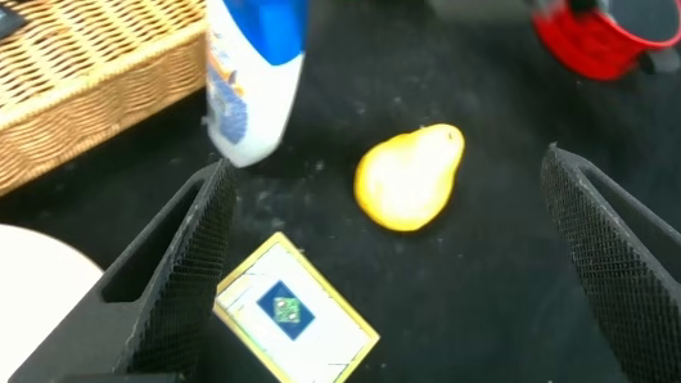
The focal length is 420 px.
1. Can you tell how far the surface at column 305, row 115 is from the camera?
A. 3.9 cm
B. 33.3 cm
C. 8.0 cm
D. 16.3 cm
B.
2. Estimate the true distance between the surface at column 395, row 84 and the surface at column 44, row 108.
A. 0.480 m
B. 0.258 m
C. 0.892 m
B.
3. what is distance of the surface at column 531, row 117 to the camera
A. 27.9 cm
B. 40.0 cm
B.
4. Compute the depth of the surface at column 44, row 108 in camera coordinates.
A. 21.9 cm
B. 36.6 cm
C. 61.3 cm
A.
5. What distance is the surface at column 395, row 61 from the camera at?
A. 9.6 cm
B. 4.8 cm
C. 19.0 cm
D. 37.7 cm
D.
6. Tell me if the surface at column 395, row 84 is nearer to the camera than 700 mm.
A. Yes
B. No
A.
